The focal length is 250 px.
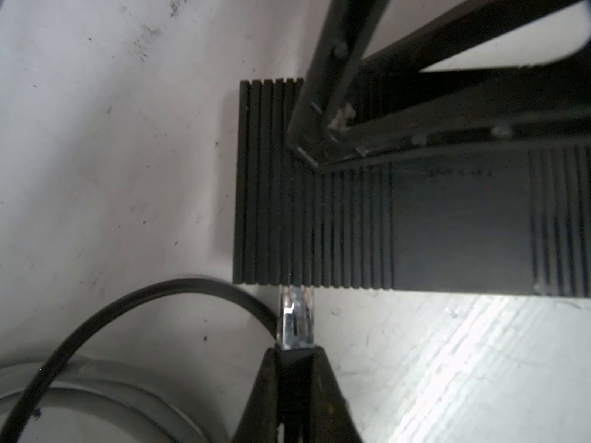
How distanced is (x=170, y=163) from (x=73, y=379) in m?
0.09

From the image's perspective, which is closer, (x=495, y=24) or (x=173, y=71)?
(x=495, y=24)

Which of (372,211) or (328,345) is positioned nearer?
(372,211)

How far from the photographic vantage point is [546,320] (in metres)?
0.10

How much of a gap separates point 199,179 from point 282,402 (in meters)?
0.09

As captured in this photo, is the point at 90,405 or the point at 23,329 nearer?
the point at 90,405

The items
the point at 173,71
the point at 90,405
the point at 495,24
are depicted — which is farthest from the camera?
the point at 173,71

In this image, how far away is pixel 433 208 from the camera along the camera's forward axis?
79 mm

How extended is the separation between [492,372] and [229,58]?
166 mm

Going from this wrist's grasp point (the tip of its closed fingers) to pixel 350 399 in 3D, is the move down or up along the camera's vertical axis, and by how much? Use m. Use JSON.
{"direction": "down", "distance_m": 0.018}

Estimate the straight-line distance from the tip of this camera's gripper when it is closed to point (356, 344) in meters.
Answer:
0.03

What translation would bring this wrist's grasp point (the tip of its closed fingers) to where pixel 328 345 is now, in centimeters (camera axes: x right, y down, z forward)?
(1.5, -0.1, 0.9)

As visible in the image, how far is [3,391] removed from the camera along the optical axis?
4.24 inches

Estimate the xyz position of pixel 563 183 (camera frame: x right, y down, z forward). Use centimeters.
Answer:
(8.1, -1.1, 7.6)

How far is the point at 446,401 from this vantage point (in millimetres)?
98

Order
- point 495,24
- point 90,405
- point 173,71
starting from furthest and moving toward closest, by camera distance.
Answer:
point 173,71 → point 90,405 → point 495,24

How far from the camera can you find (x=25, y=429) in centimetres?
11.8

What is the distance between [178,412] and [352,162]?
11.2 centimetres

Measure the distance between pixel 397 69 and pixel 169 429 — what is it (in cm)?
15.0

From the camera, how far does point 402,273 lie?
79 millimetres

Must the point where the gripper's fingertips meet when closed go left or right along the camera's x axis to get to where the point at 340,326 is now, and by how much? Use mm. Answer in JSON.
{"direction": "right", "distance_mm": 20}

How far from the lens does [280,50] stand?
0.370 feet

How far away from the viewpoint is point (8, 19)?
0.13 m

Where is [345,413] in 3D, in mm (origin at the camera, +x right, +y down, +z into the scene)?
(13, 46, 65)

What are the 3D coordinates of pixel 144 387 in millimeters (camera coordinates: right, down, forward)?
(-60, 61, 99)

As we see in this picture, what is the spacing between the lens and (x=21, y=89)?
0.13 metres

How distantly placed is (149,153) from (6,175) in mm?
82
